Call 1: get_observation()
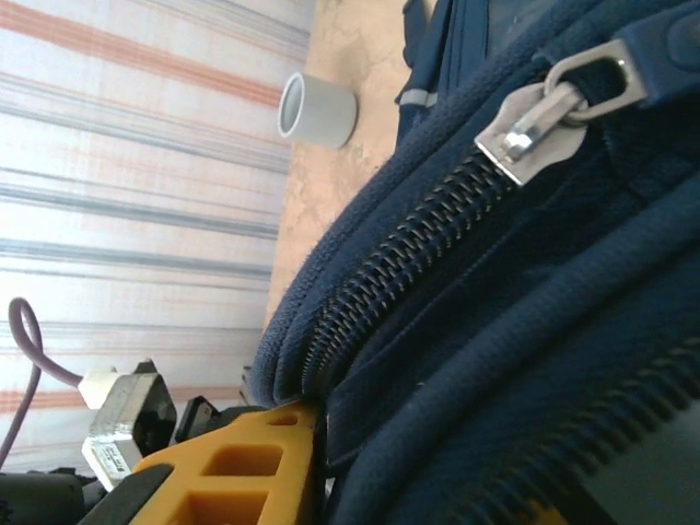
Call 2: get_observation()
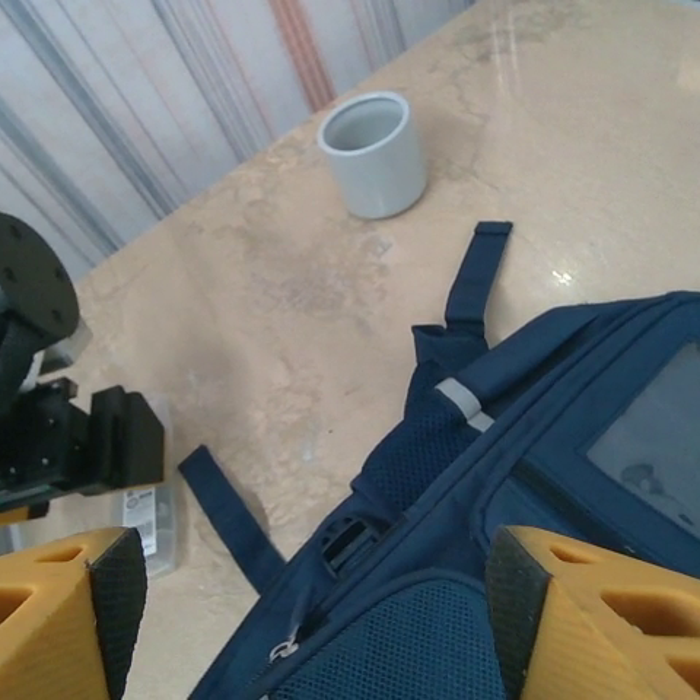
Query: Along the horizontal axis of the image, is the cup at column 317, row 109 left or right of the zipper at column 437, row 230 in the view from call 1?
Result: Left.
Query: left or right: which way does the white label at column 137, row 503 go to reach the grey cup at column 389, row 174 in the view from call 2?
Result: Right.
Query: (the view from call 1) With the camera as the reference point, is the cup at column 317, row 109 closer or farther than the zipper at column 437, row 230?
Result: Farther.
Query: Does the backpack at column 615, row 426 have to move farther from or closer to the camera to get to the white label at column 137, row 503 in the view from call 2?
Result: Farther.
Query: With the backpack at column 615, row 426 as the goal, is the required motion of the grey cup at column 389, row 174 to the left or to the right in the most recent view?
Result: Right.
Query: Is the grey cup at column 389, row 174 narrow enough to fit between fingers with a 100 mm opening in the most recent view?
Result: Yep.
